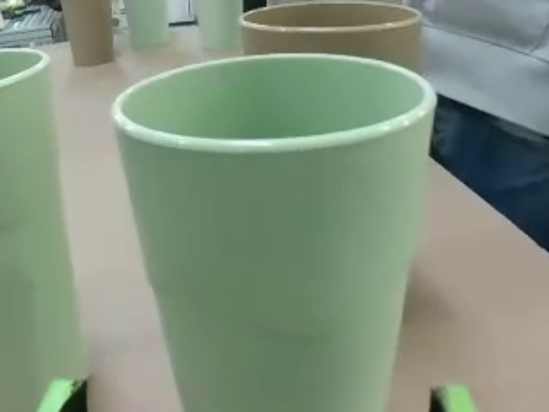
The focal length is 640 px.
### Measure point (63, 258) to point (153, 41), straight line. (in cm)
Approx. 85.0 centimeters

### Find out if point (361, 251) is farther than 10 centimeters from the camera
Yes

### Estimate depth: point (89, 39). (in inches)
Approx. 36.9 inches

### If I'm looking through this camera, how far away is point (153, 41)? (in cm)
Approx. 104.7 centimeters

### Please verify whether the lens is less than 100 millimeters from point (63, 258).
No

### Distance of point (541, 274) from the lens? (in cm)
Approx. 38.1 centimeters

